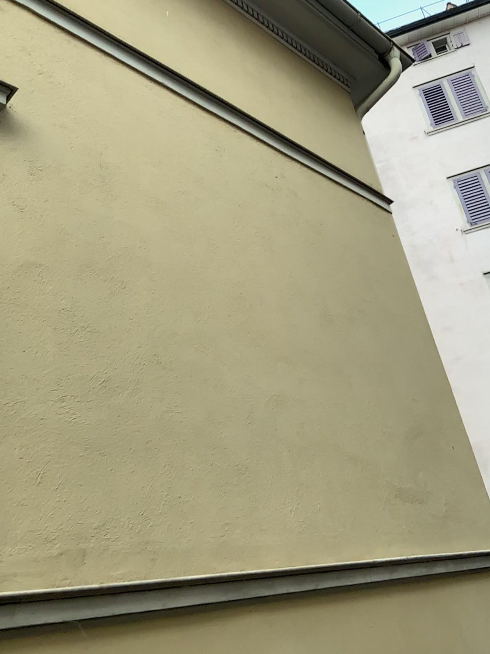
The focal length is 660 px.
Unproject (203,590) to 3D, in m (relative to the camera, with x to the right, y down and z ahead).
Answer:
(-0.16, 1.01, 2.55)

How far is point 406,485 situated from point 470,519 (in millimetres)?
782

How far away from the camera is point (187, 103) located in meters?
4.10

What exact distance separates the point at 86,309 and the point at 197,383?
637 millimetres

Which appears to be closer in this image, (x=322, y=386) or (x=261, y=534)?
(x=261, y=534)

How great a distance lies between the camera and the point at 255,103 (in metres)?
4.84

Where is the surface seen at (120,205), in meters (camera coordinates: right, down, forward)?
(-0.61, -0.60, 3.21)

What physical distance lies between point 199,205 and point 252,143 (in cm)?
101

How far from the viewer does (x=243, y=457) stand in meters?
3.11

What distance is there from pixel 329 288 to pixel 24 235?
221 centimetres

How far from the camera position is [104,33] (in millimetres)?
3738

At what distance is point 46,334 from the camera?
2.59 meters

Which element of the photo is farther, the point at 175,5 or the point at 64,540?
the point at 175,5

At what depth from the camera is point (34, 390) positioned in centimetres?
244

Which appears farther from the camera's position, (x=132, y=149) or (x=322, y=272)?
(x=322, y=272)

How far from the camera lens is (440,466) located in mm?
4403

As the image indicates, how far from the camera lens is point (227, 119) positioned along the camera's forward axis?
4.38 meters

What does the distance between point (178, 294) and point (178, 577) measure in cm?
133

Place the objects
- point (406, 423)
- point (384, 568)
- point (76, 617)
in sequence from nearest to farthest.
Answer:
point (76, 617) → point (384, 568) → point (406, 423)

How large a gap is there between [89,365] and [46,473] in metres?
0.50

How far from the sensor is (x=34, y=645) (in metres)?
2.05

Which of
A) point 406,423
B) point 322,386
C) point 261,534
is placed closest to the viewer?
point 261,534

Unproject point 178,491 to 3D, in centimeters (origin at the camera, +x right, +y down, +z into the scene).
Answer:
(-28, 68, 274)
